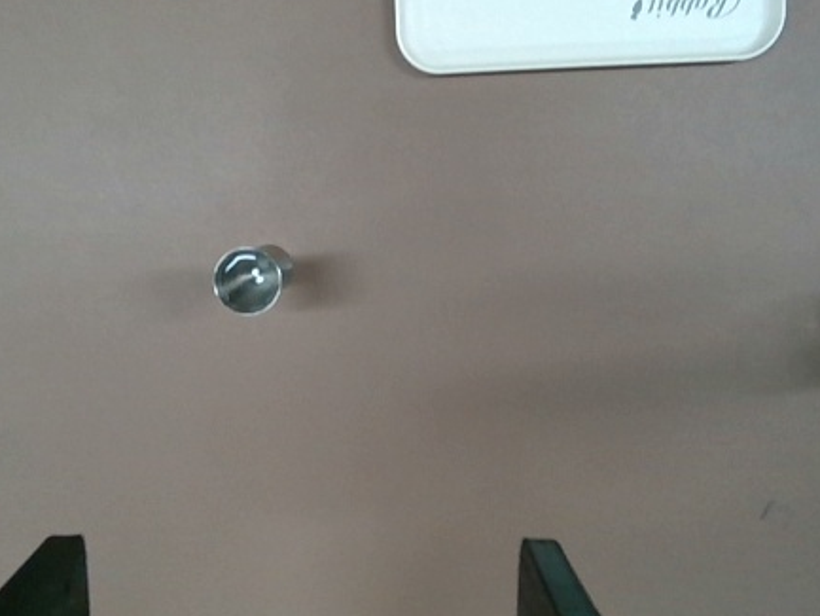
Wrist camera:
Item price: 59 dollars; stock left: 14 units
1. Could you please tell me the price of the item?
The item's price is 59 dollars.
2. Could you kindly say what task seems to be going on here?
The gripper seems to be getting ready to pick up the small shiny cup-like object, perhaps to move it to the tray.
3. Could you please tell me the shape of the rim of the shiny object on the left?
Round, like a circle.
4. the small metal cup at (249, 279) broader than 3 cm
Yes
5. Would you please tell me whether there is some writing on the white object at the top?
Yes, there is some writing on it.
